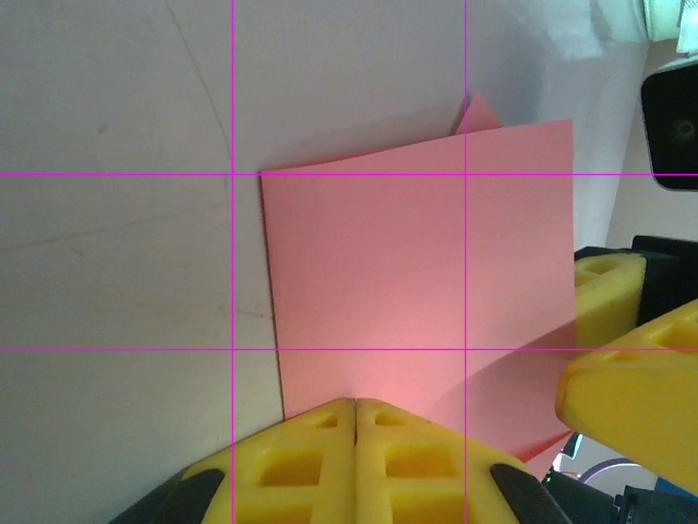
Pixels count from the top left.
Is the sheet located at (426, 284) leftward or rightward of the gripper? Right
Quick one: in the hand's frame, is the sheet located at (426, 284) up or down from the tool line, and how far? Up by 2.5 cm
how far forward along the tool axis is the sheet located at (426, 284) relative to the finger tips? About 1.6 cm
